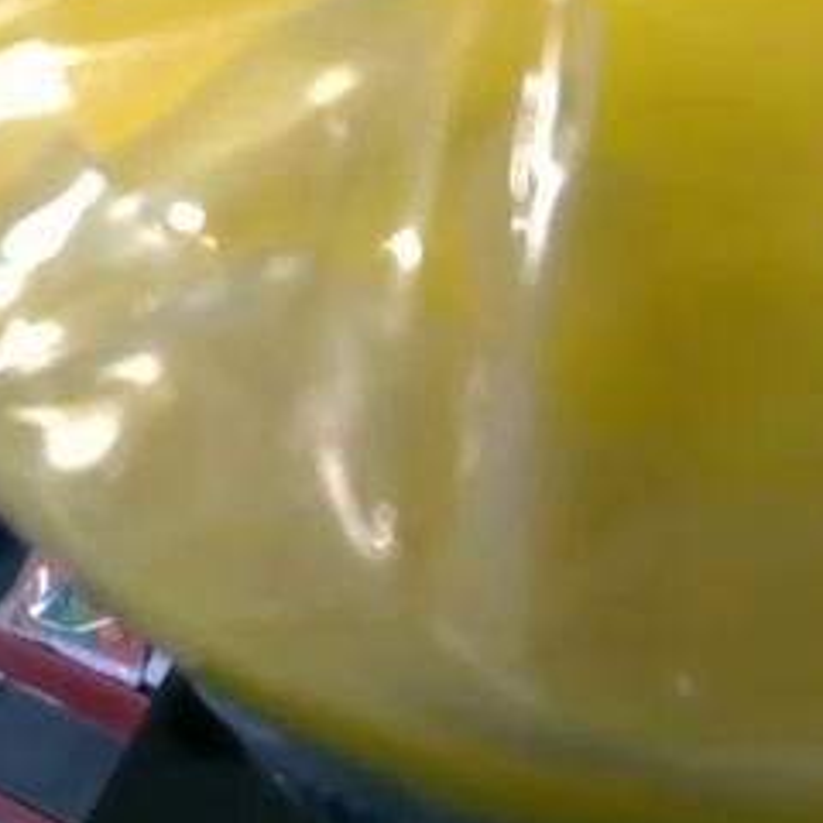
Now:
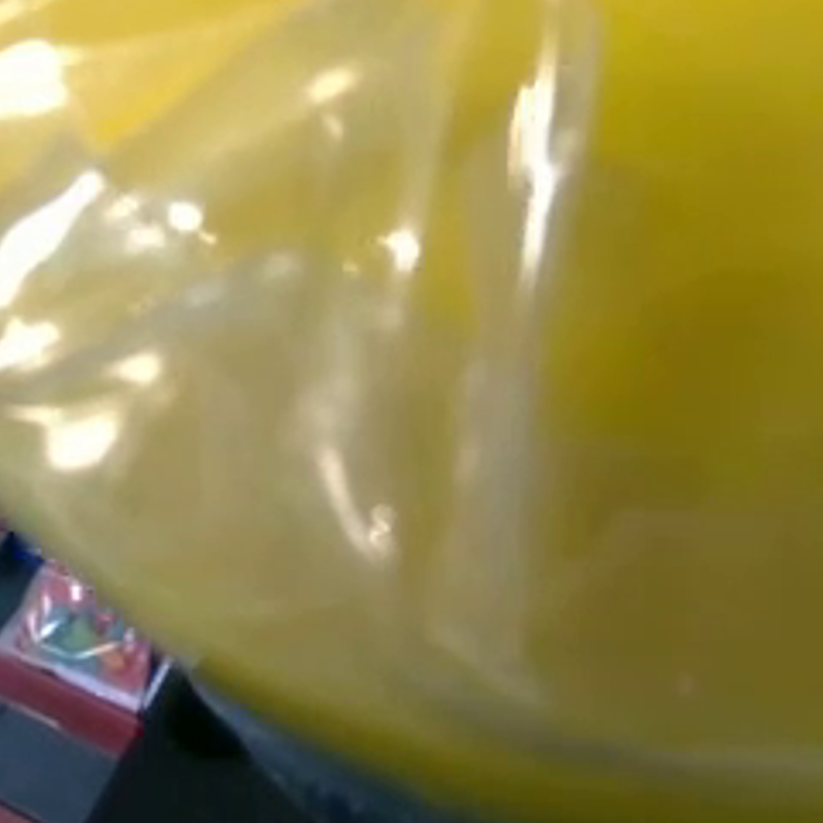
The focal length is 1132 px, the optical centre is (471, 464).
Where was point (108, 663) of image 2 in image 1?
[106, 637]
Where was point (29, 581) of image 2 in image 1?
[25, 558]
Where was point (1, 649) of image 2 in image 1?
out of view
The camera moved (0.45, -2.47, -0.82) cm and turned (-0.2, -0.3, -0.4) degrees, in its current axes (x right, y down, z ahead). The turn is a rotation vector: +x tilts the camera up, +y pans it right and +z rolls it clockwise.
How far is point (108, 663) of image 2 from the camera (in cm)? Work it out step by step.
In image 1: (106, 637)
Lens distortion: small
Without the rotation = (106, 637) rotated by (0.2, 0.3, 0.4) degrees = (112, 630)
Disparity in y = 630 − 663 = -33 px
Pixels from centre = 630 − 464 = 166 px
Depth = (focal length × move down − pixels from centre × move ahead) ÷ disparity = (1132 × (-2.47) − 166 × (-0.82)) ÷ (-33) = (-2796.04 − (-136.12)) ÷ (-33) = -2659.92 ÷ (-33) = 80.6 cm
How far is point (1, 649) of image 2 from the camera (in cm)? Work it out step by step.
In image 1: out of view, so can't triangulate
Estimated depth ≈ 81.4 cm
